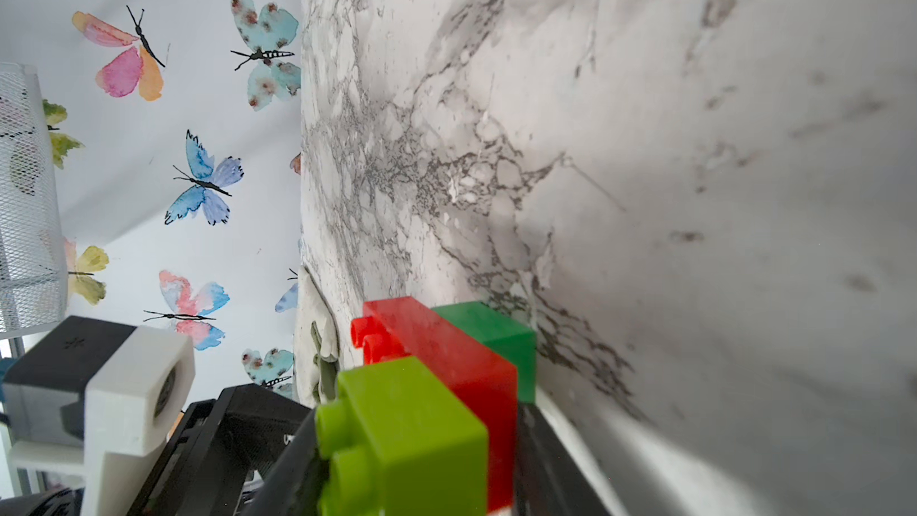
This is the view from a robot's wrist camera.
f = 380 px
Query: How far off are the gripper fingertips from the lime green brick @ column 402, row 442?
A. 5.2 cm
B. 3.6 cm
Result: B
